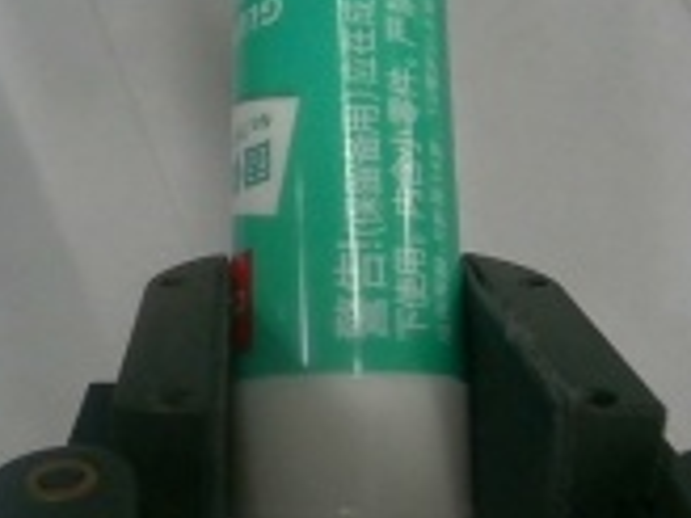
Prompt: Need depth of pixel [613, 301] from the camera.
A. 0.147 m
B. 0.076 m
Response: A

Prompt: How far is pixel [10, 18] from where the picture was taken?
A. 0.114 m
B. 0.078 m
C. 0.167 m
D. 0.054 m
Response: C

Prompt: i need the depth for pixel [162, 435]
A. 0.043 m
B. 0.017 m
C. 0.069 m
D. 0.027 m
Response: C

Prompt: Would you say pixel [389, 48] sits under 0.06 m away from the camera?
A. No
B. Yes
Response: A

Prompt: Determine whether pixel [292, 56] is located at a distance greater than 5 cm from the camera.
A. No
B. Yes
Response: B

